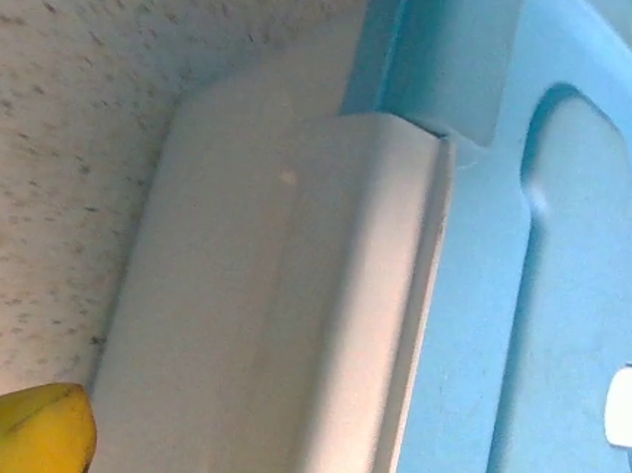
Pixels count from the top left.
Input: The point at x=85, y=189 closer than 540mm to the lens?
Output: yep
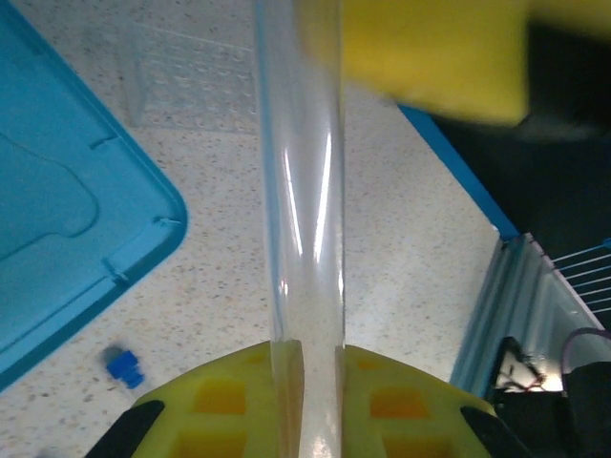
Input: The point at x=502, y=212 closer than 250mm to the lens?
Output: nope
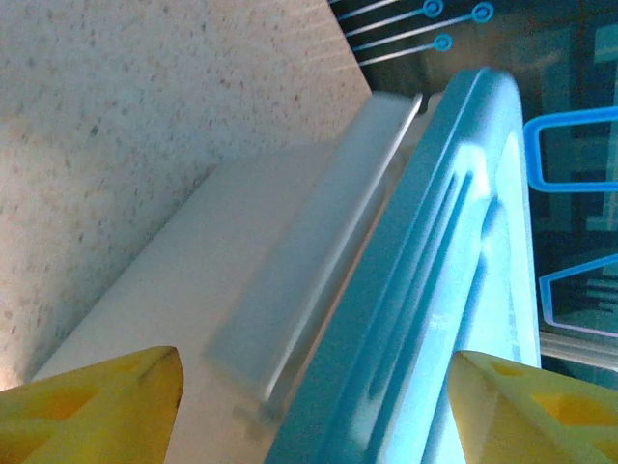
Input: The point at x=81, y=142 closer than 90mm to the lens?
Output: nope
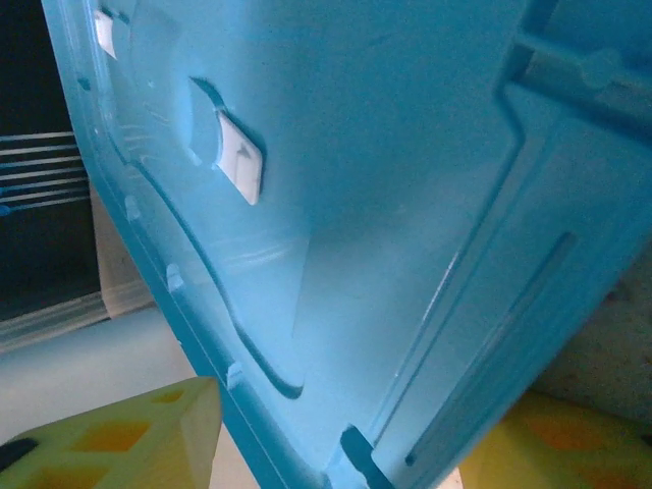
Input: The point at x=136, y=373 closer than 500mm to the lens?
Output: yep
